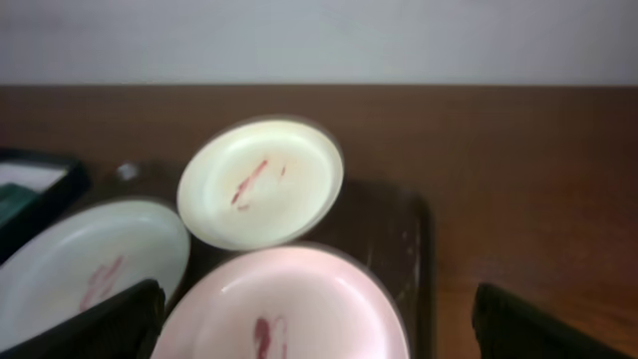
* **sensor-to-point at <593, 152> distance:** 40.4 cm
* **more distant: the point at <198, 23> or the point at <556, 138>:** The point at <198, 23>
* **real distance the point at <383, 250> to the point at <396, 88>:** 36.3 cm
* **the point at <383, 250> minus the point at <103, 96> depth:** -34.9 cm
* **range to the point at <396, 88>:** 58.1 cm
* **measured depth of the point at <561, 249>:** 30.0 cm
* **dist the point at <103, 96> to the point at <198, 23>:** 26.4 cm
